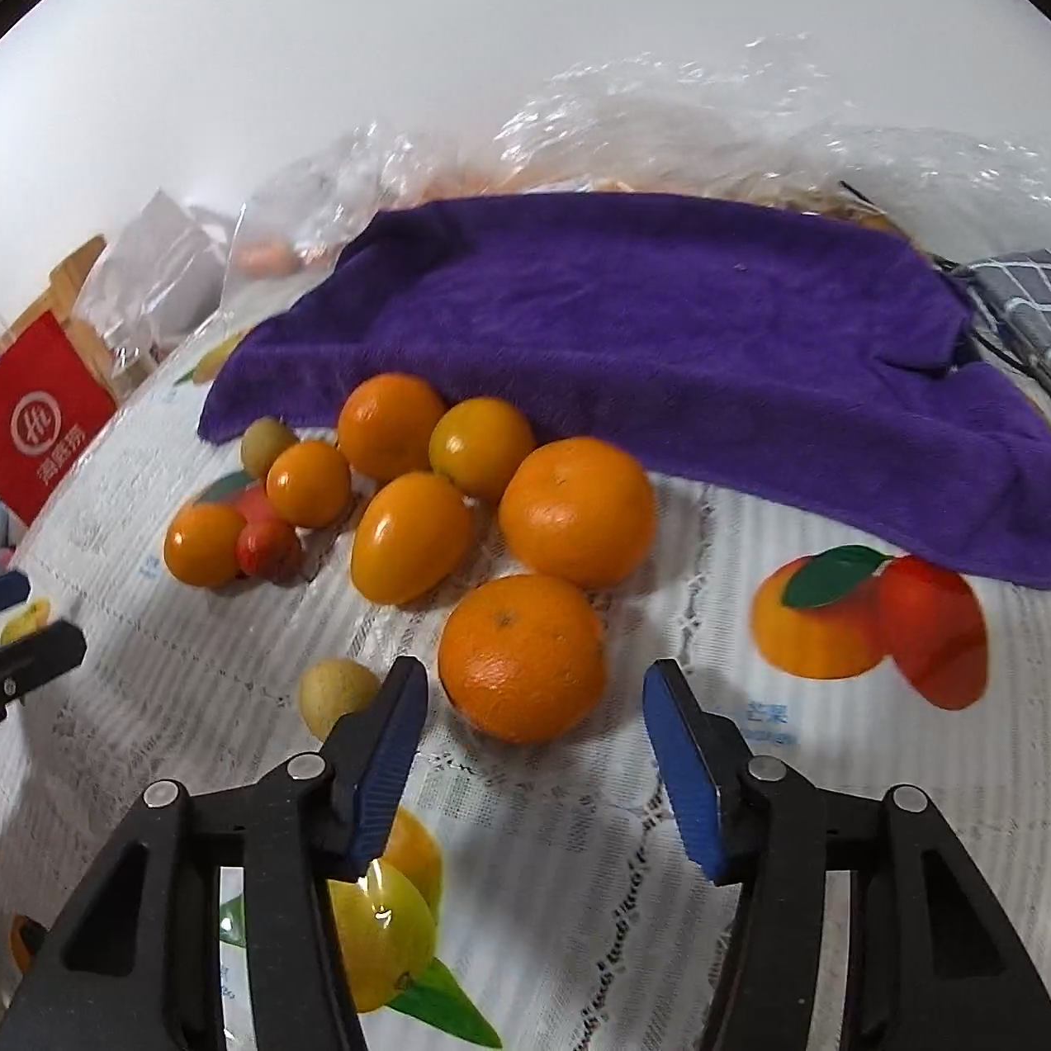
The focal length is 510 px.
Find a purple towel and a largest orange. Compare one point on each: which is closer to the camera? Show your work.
Purple towel: pixel (764, 352), depth: about 19.5 cm
Largest orange: pixel (580, 501), depth: about 12.3 cm
Comparison: 12.3 < 19.5
Closer to the camera: largest orange
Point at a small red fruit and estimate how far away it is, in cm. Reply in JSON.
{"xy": [268, 549], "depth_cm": 15.5}
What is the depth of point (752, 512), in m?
0.151
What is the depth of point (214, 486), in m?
0.205
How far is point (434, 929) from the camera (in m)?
0.092
